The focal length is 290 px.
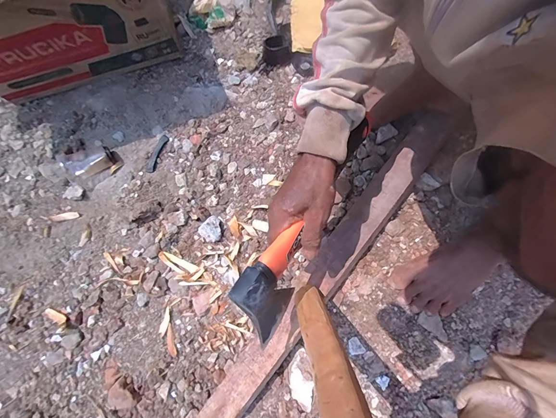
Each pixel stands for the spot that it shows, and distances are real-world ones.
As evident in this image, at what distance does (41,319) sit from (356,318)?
572 millimetres

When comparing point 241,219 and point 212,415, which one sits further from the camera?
point 241,219

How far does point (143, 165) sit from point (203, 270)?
0.928ft

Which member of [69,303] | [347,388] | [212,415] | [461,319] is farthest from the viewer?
[69,303]

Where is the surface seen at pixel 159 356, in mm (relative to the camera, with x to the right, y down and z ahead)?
(-203, 254, 507)

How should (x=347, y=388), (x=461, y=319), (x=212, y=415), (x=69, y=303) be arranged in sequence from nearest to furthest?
1. (x=347, y=388)
2. (x=212, y=415)
3. (x=461, y=319)
4. (x=69, y=303)

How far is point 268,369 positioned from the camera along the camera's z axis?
1.447 ft

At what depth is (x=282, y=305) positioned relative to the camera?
15.58 inches

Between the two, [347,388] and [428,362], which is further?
[428,362]

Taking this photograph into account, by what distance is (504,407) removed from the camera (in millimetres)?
191

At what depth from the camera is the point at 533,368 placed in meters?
0.219

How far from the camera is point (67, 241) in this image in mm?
604

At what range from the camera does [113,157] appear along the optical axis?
0.656 m

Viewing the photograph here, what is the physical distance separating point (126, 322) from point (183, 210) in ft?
0.757

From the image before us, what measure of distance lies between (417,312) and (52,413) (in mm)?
640

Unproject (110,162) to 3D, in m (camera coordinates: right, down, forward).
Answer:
(-0.367, -0.103, 0.647)

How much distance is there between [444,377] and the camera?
460 millimetres

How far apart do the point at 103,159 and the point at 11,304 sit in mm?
326

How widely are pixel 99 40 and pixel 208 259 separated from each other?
1.632 ft

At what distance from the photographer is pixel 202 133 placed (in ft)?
2.175

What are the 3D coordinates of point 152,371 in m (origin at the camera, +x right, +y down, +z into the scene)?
(-0.213, 0.275, 0.498)

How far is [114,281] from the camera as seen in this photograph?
0.560m

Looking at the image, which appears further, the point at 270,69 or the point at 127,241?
the point at 270,69
